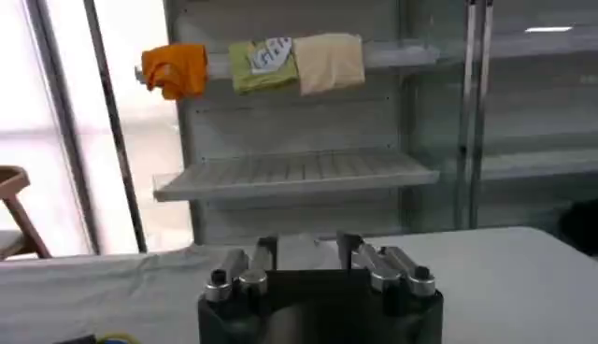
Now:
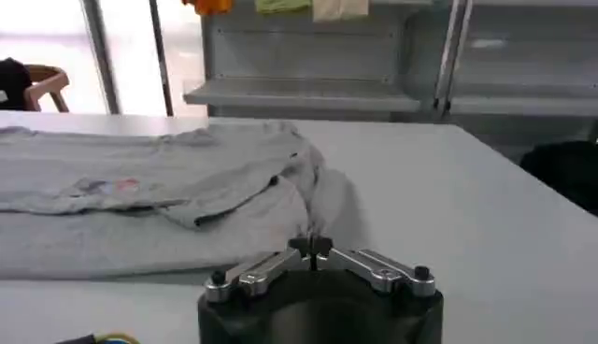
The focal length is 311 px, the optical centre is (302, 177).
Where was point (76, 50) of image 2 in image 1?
[43, 146]
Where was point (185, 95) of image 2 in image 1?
[156, 192]
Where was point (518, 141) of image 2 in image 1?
[548, 196]
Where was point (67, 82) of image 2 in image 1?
[27, 184]
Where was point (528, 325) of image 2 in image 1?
out of view
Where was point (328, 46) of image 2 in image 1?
[319, 116]
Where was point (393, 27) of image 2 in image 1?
[389, 89]
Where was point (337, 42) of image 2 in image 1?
[329, 111]
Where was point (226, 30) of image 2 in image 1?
[205, 110]
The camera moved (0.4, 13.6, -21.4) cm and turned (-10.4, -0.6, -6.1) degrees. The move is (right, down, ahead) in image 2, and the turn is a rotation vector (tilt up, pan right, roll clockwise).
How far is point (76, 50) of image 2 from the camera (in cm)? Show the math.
In image 1: (43, 146)
Lens distortion: small
Without the rotation = (43, 146) rotated by (10.4, 0.6, 6.1) degrees = (45, 59)
Disparity in x = 45 - 76 = -31 px
Pixels from centre = 45 - 302 = -257 px
Depth = (focal length · move right - pixels from centre · move ahead) / disparity = (311 · 0.4 - (-257) · (-21.4)) / (-31) = (124.4 - 5499.8) / (-31) = -5375.4 / (-31) = 173.4 cm
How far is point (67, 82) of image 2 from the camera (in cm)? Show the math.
In image 1: (27, 184)
Lens distortion: small
Without the rotation = (27, 184) rotated by (10.4, 0.6, 6.1) degrees = (31, 98)
Disparity in x = 31 - 67 = -36 px
Pixels from centre = 31 - 302 = -271 px
Depth = (focal length · move right - pixels from centre · move ahead) / disparity = (311 · 0.4 - (-271) · (-21.4)) / (-36) = (124.4 - 5799.4) / (-36) = -5675 / (-36) = 157.6 cm
